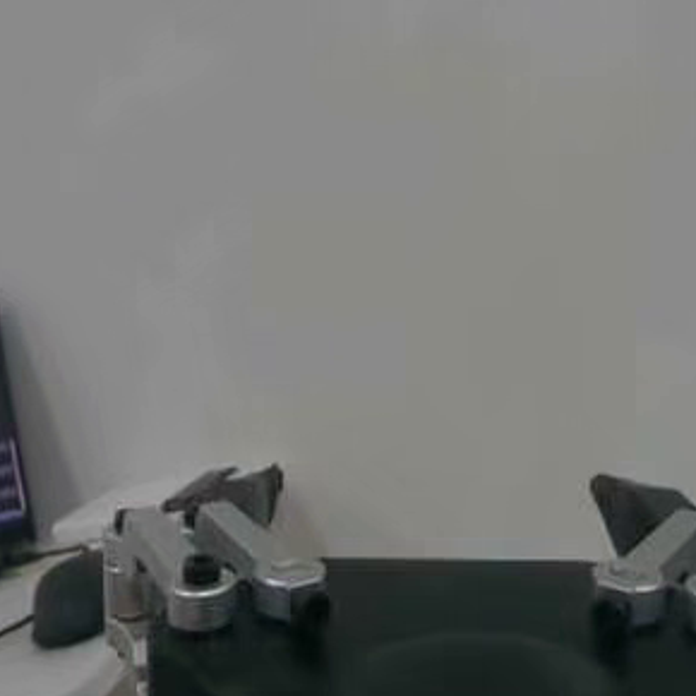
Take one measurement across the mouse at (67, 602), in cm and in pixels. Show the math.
Physical size: about 5.8 cm
Opposite edges: (67, 560), (67, 644)
Apparent size = 644 - 560 = 84 px
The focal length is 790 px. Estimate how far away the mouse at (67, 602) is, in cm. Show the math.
Distance = focal length * physical size / apparent size = 790 * 5.8 / 84 = 54.5 cm
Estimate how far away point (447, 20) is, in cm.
69.6
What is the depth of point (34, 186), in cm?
79.0
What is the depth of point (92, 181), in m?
0.78
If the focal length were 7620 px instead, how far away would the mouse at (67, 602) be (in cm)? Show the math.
Distance = focal length * physical size / apparent size = 7620 * 5.8 / 84 = 526.1 cm
